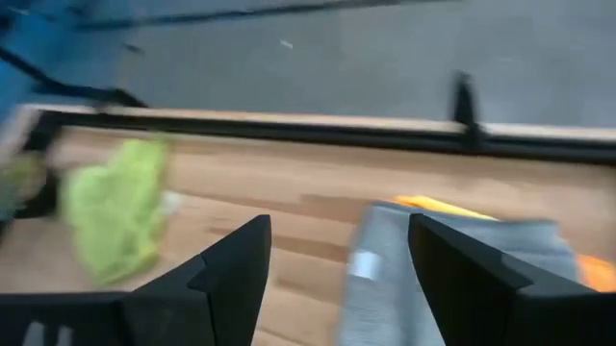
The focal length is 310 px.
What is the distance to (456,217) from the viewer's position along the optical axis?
281 millimetres

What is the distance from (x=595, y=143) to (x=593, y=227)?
3.32 inches

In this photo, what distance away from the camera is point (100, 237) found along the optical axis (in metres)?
0.43

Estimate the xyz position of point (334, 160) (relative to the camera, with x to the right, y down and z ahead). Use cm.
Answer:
(3.0, -1.8, 40.0)

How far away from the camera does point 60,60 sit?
2.63 meters

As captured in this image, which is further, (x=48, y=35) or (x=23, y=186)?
(x=48, y=35)

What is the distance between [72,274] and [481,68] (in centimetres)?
157.7

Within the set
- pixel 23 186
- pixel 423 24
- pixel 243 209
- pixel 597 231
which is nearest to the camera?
pixel 597 231

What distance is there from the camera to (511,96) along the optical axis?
1.28 metres

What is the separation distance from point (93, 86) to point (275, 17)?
1478 millimetres

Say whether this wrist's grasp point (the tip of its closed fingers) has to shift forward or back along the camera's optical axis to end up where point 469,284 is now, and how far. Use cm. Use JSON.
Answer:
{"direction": "back", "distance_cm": 3.8}

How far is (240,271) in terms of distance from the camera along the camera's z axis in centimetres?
7.3

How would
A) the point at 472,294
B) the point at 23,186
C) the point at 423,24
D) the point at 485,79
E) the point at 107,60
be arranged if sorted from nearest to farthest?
the point at 472,294
the point at 23,186
the point at 485,79
the point at 423,24
the point at 107,60

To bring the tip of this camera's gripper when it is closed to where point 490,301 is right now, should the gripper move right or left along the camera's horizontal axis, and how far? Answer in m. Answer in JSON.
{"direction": "right", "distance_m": 0.027}

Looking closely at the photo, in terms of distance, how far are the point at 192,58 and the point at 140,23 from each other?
82.6cm

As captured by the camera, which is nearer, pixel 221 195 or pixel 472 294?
pixel 472 294

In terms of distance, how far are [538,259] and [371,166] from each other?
18.9cm

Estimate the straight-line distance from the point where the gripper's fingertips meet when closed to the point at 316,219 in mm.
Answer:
268

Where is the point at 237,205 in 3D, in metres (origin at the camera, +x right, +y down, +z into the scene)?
(-0.099, 0.041, 0.415)

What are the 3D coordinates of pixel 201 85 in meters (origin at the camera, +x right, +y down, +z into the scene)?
(-0.683, -0.555, 1.930)

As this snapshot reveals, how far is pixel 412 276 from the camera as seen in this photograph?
0.892 feet

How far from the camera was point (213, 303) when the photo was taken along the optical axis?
59mm

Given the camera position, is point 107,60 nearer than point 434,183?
No

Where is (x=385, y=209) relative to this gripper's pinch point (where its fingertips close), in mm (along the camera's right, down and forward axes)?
(59, 14, 185)

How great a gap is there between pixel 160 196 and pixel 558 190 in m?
0.50

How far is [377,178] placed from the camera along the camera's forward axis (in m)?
0.37

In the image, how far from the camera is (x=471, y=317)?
7.1 centimetres
